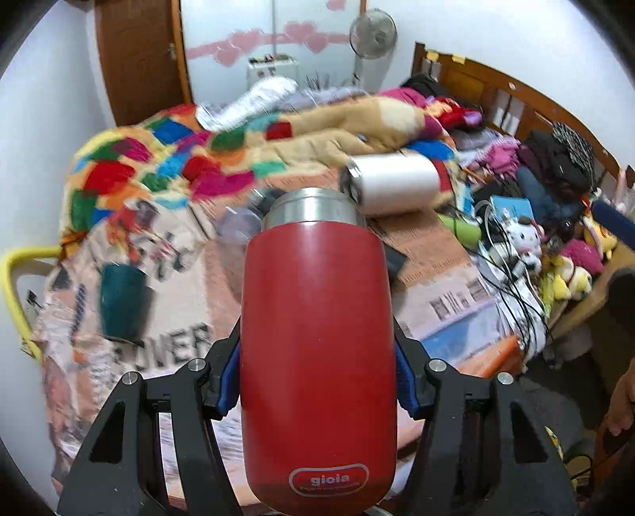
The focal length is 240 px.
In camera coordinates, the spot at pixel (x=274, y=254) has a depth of 3in.
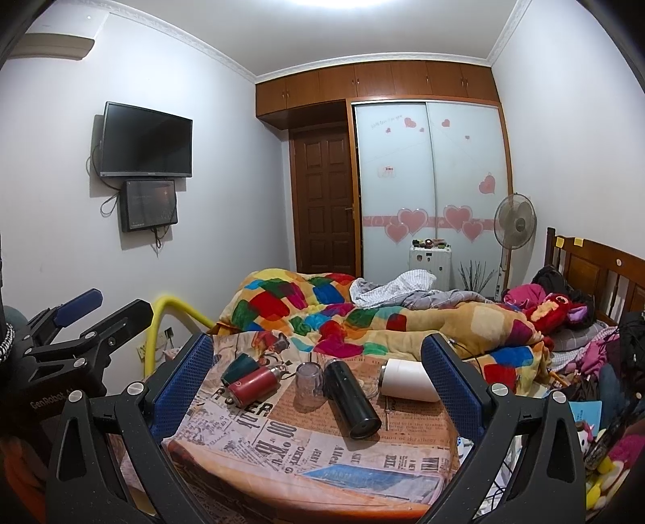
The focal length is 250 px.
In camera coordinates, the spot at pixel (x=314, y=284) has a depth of 53in.
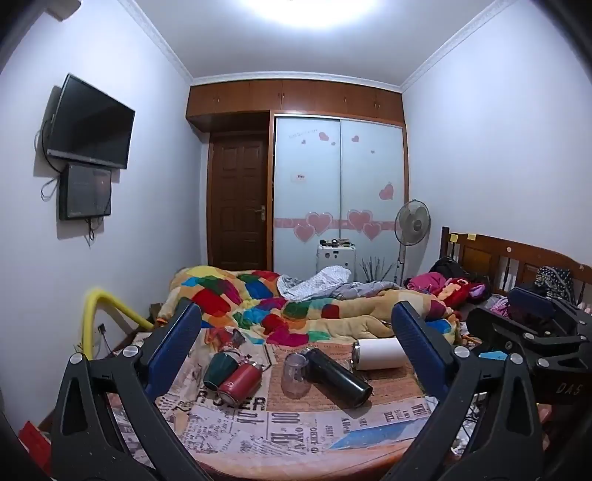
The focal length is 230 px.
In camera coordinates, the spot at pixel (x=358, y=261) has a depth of 96in.
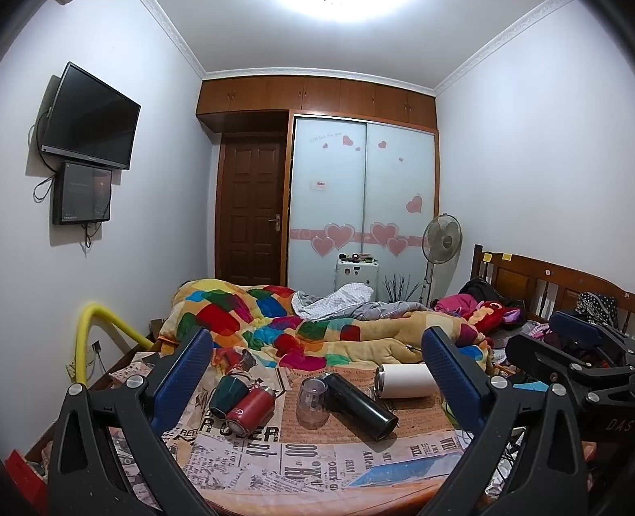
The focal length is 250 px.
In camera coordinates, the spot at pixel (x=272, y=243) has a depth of 117in.
